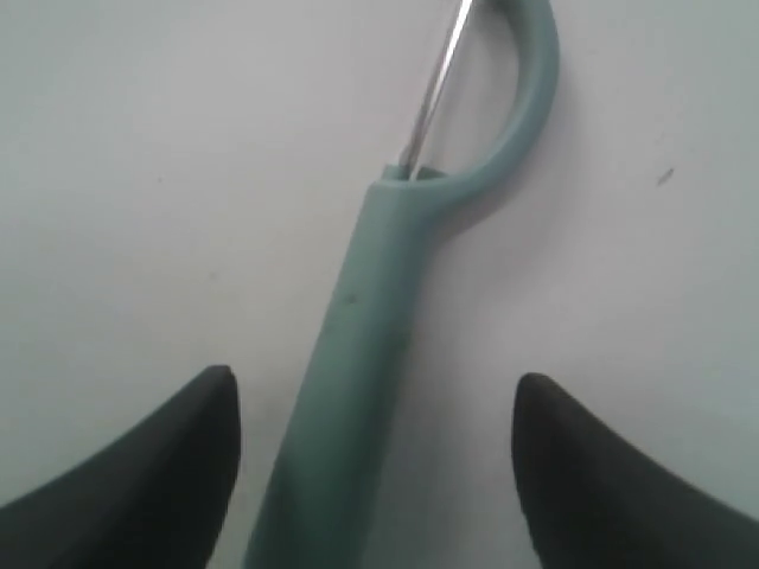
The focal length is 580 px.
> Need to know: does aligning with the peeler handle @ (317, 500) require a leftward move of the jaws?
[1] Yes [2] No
[1]
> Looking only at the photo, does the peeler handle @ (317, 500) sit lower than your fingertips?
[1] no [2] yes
[2]
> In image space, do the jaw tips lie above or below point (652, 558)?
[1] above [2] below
[1]
